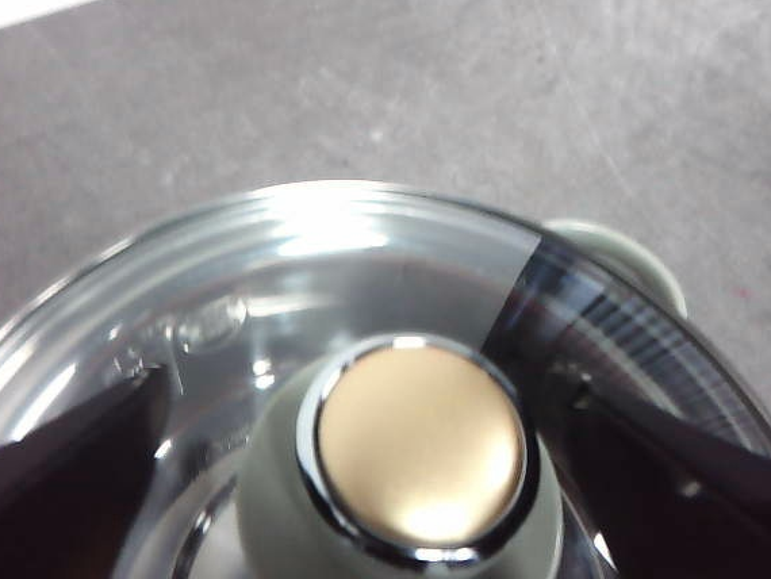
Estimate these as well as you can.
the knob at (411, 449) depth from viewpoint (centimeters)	11.5
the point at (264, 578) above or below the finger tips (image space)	below
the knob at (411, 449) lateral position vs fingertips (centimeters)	1.0 to the right
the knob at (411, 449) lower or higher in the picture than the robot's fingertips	lower
